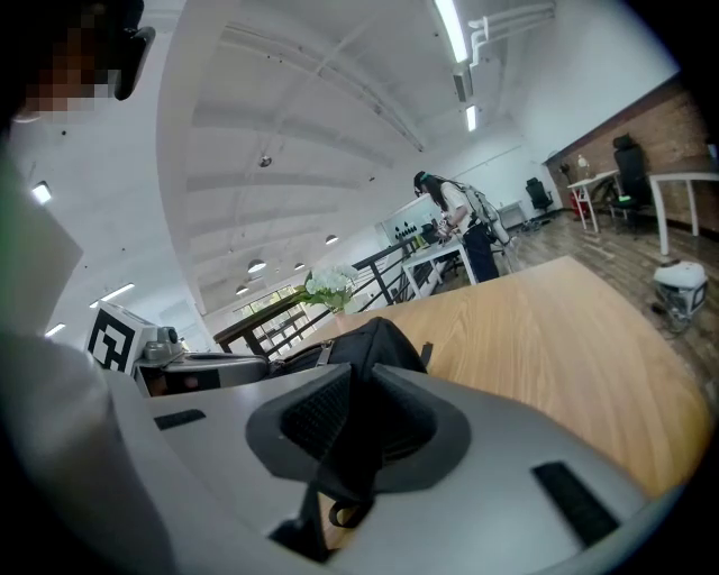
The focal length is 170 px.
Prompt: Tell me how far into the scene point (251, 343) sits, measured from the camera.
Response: roughly 832 millimeters

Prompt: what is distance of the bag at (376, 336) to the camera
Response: roughly 131 millimeters

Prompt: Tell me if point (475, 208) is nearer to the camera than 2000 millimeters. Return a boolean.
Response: true

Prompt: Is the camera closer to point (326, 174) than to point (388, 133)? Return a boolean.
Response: false

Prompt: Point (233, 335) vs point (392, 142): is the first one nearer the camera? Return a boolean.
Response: true

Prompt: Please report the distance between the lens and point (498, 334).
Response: roughly 273 millimeters

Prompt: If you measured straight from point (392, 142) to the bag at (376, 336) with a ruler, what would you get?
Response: roughly 5278 millimeters

